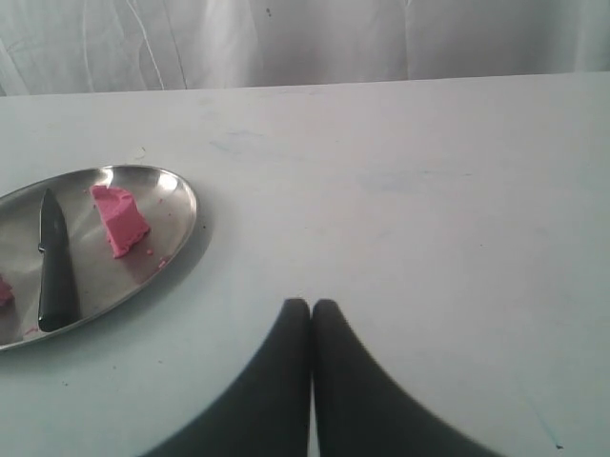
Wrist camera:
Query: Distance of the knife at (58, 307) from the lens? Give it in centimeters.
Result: 38.5 cm.
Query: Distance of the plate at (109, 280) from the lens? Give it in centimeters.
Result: 42.4 cm.
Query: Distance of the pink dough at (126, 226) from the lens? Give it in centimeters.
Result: 45.1 cm.
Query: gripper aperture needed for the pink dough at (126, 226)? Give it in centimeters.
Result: Something like 3.3 cm.
